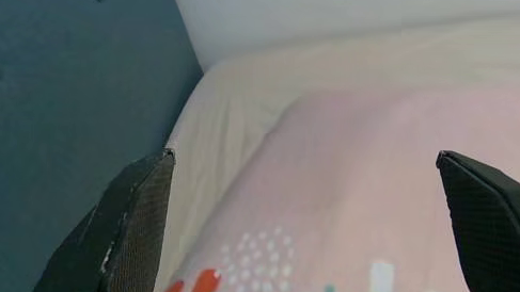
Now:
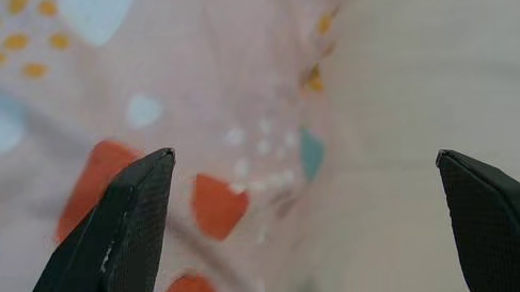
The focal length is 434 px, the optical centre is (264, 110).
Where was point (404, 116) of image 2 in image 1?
out of view
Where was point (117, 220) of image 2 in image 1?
on the gripper
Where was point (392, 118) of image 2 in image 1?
out of view
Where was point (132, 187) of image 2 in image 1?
on the gripper
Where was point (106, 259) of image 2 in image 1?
on the gripper
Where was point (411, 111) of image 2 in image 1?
out of view
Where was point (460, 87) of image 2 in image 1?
out of view
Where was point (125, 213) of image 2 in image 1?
on the gripper
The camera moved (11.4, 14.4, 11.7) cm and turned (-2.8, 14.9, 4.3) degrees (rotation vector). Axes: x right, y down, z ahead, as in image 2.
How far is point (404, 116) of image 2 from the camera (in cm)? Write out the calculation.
Same point in image 1: out of view, so can't triangulate
Depth ~ 30.0 cm
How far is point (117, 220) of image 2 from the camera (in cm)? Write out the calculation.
Same point in image 1: it moves with the camera, so can't triangulate
Depth ~ 7.7 cm
